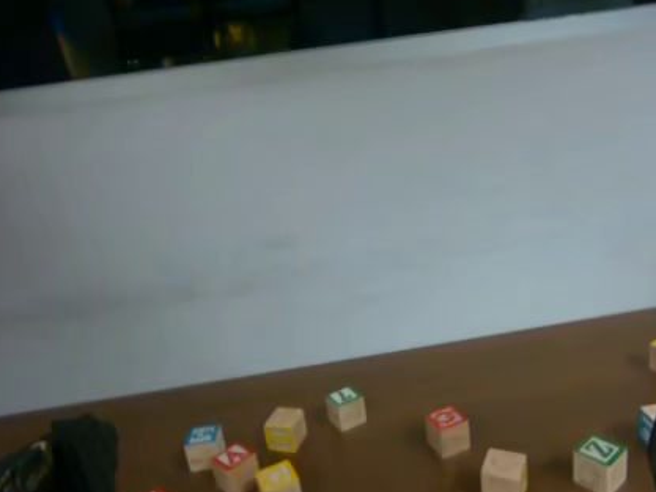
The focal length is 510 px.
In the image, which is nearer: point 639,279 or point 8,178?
point 8,178

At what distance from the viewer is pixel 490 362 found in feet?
1.982

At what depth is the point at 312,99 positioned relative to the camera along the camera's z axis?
23.21 inches

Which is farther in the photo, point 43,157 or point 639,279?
point 639,279

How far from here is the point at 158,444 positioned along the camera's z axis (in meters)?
0.557

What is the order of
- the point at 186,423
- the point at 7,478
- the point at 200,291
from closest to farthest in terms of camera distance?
the point at 7,478 → the point at 186,423 → the point at 200,291

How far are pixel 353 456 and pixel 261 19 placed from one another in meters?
0.484

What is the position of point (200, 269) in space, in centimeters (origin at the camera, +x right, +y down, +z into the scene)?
(-15.3, 2.9, 63.2)

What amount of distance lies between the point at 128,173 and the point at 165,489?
1.120 feet

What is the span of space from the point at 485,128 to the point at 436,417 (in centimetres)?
34.2

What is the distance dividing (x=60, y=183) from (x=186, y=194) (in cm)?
13.9

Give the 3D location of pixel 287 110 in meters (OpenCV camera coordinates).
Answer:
(-0.045, -0.154, 0.592)

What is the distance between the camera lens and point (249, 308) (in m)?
0.646

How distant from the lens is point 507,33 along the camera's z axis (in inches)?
22.76

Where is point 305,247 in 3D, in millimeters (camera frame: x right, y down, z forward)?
(-26, 2, 630)

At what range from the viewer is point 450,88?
1.939 ft

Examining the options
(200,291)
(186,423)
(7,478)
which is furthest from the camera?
(200,291)

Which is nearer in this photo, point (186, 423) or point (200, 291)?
point (186, 423)

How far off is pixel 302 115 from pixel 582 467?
1.479 ft

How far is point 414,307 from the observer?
65.4 centimetres

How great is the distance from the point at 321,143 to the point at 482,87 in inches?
7.87

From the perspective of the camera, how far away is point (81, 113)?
58.7cm

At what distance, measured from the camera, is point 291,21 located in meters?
0.596
